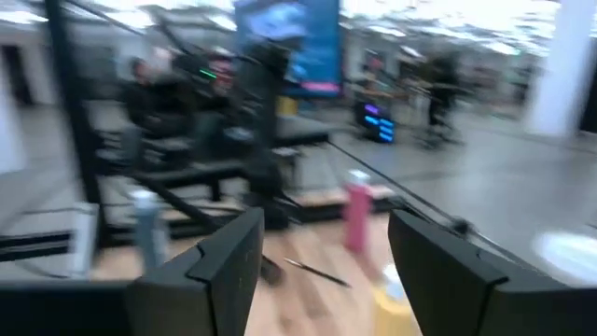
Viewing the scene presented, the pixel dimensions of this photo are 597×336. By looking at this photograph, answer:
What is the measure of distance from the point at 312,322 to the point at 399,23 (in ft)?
18.116

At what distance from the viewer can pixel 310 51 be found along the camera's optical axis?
1014 mm

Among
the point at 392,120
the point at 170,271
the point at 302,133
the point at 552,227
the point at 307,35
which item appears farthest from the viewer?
the point at 392,120

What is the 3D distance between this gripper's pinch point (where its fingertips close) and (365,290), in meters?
0.466

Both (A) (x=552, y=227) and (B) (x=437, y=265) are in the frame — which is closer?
(B) (x=437, y=265)

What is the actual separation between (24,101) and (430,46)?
21.443ft

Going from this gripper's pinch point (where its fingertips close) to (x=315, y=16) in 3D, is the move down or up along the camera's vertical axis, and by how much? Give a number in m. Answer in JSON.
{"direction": "up", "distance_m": 0.503}

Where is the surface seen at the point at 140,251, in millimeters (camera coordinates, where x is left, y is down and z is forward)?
(273, 143, 521)

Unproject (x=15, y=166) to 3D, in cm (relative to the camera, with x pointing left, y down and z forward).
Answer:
(326.6, -2.6, 346.9)

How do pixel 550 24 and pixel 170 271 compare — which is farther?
pixel 550 24

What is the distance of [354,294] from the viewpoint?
1.684 ft

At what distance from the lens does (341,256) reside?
2.039 feet

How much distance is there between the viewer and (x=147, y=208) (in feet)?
1.663

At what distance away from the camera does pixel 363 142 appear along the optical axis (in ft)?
16.469

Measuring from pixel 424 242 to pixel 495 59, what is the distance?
20.296 ft

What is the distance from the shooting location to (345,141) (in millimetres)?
5070

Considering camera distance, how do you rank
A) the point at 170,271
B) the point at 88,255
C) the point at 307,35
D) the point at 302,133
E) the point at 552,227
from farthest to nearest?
the point at 552,227 > the point at 302,133 > the point at 307,35 > the point at 88,255 > the point at 170,271

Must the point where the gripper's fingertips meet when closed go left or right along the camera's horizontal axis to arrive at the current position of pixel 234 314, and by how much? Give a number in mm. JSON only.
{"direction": "left", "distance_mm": 26}

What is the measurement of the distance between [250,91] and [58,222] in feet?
8.685

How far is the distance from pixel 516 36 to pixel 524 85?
0.799 metres

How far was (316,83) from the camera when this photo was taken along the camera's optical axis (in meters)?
1.023

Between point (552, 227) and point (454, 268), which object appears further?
point (552, 227)

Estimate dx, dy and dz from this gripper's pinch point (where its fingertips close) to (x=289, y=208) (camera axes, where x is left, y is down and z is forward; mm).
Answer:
(33, 81, 651)

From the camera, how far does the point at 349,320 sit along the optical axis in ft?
1.502

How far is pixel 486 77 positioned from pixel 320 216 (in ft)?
18.425

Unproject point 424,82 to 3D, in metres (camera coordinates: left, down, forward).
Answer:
(-1.851, -1.264, 4.432)

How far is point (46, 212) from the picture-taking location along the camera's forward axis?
8.436 feet
